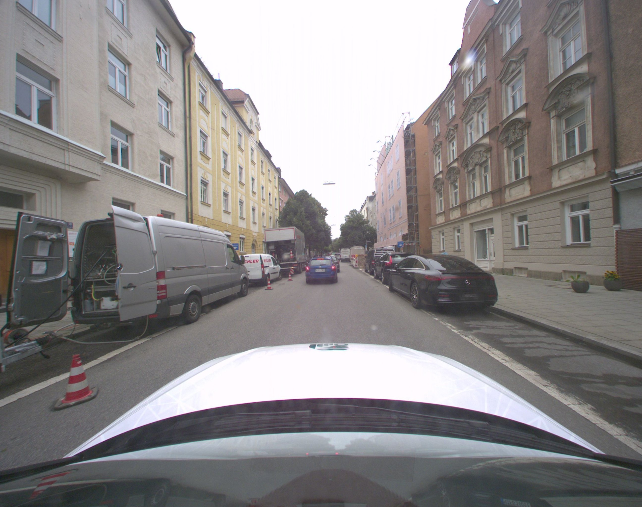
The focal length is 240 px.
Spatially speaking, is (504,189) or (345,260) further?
(345,260)

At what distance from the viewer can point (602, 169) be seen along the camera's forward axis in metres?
8.22

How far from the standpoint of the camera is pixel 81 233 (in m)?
5.09

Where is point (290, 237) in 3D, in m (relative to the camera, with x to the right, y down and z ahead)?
(-2.80, -1.16, 19.29)

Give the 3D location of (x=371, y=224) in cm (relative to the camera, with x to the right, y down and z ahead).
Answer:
(1164, -694, 6029)

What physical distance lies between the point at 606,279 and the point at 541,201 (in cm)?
453

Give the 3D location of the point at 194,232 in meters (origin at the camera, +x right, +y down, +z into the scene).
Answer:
(-3.54, -0.52, 6.47)

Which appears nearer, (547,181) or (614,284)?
(614,284)

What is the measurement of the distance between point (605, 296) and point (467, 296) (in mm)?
4542

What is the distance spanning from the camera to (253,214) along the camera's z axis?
30488mm

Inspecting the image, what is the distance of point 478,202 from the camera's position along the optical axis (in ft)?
50.0

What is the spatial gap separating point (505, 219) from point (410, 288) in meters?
9.66

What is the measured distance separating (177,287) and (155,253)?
93cm

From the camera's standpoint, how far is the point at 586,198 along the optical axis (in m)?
8.95

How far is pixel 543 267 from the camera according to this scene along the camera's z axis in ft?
34.9

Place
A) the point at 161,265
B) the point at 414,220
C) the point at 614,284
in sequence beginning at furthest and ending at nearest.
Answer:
the point at 414,220 → the point at 614,284 → the point at 161,265

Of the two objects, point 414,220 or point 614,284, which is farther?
point 414,220

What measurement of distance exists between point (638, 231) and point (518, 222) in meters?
5.45

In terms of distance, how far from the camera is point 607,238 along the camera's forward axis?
26.7 ft

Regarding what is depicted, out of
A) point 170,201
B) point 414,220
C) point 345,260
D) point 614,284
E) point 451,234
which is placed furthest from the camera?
point 345,260

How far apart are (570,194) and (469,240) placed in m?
7.32

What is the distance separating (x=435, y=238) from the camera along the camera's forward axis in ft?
73.4

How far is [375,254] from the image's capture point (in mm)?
17473
